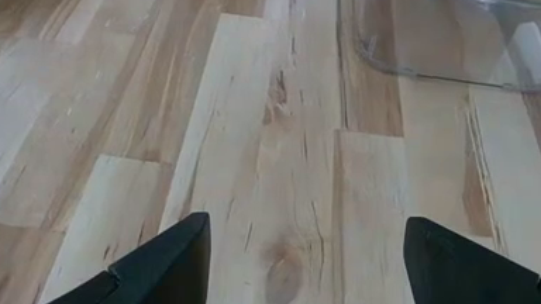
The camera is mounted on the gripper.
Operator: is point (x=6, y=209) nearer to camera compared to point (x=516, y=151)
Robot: Yep.
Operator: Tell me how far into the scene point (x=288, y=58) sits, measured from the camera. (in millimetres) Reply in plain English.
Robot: The distance from the camera to point (x=288, y=58) is 322 mm.
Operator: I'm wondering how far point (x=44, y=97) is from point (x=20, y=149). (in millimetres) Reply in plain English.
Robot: The distance of point (x=20, y=149) from point (x=44, y=97) is about 41 mm.
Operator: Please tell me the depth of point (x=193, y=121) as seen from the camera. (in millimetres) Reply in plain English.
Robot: Point (x=193, y=121) is at a depth of 280 mm.
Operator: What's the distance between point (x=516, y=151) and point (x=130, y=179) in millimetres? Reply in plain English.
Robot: A straight line from point (x=516, y=151) to point (x=130, y=179) would be 236 mm long.
